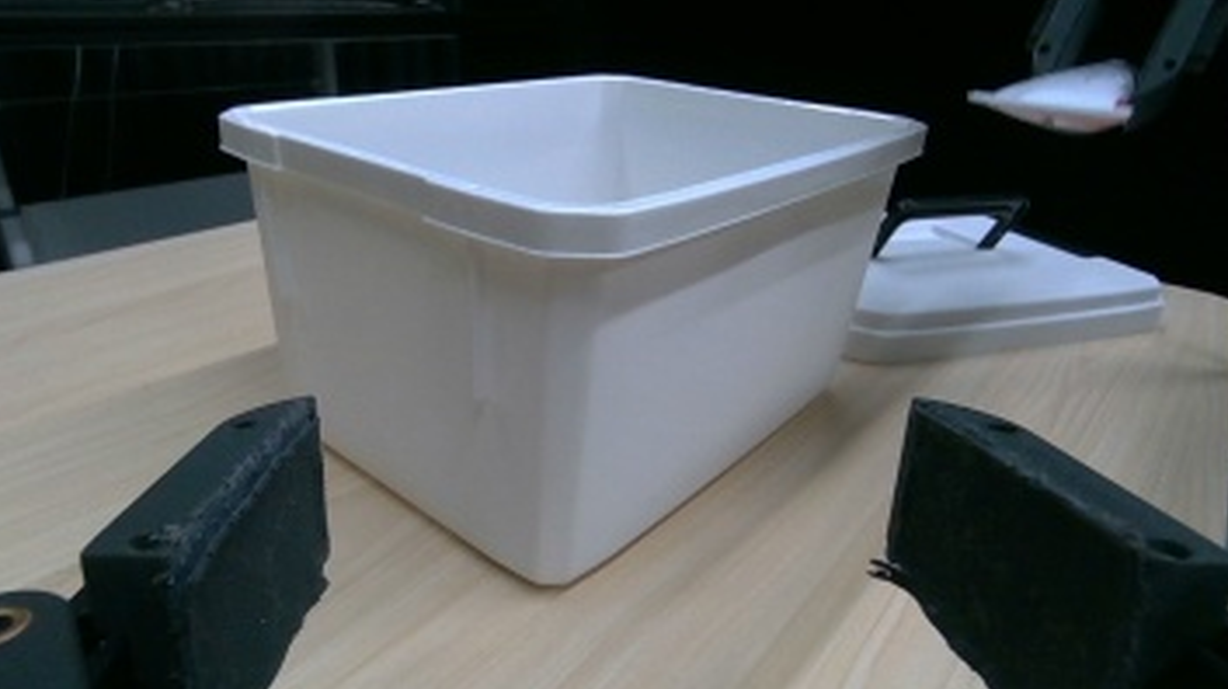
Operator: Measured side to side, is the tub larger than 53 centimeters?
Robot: Nope
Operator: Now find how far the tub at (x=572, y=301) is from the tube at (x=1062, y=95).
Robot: 16.9 centimeters
